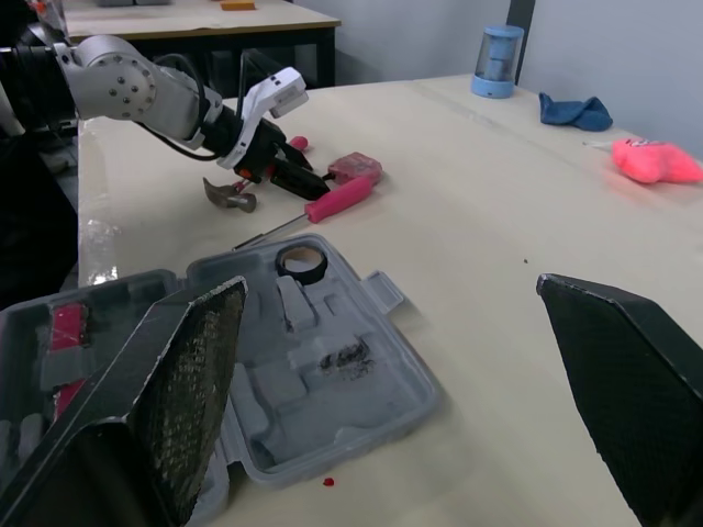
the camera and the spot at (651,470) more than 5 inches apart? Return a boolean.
False
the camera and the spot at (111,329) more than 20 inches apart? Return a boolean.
False
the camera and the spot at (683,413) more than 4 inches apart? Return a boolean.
False
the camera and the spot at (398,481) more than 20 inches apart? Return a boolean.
False
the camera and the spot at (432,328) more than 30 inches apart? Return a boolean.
False
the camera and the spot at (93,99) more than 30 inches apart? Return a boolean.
False
